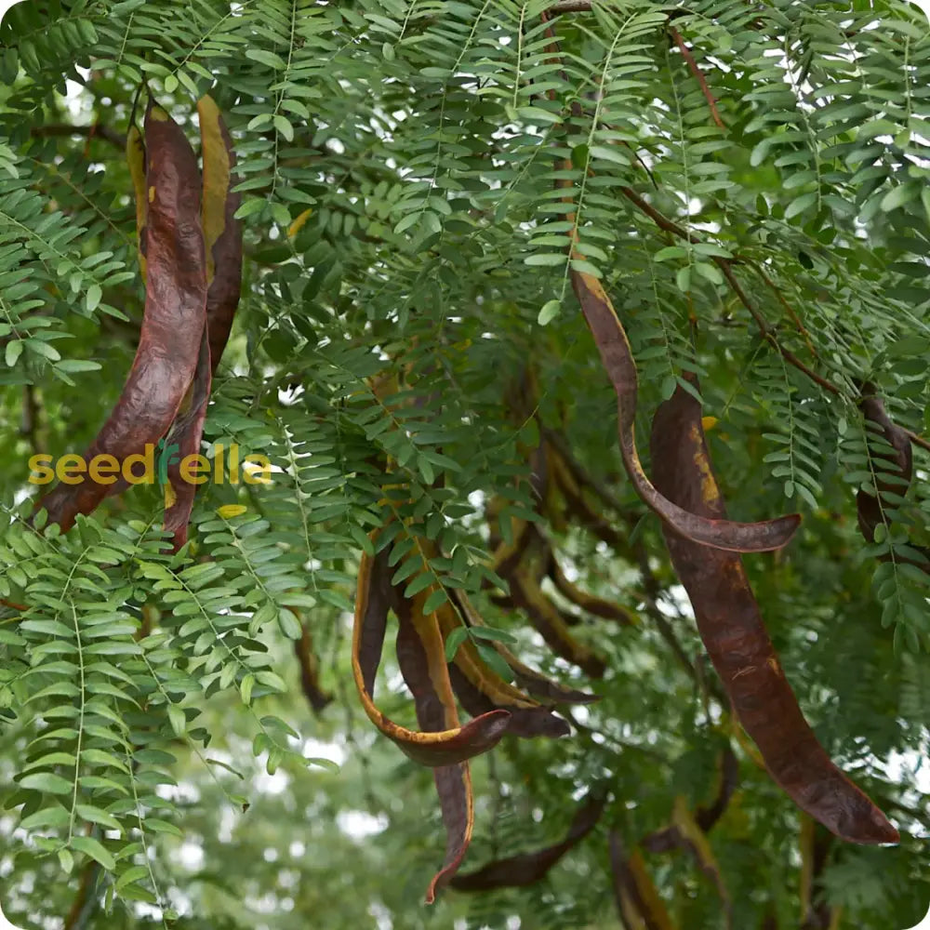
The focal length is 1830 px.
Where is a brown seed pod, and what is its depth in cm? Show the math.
Position in the image: (748, 636)
Opposite edges: (658, 409), (852, 841)
Apparent size = √((852 − 658)² + (841 − 409)²) = 474 px
True size ≈ 25.0 cm
Depth = focal length × true size / apparent size = 1830 × 25.0 / 474 = 96.5 cm
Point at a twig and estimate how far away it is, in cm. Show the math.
Position in the image: (734, 285)
Opposite edges: (628, 187), (836, 395)
Apparent size = √((836 − 628)² + (395 − 187)²) = 294 px
True size ≈ 16.1 cm
Depth = focal length × true size / apparent size = 1830 × 16.1 / 294 = 100.2 cm
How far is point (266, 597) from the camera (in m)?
0.917
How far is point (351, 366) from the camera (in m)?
1.040
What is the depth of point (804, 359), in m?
1.076
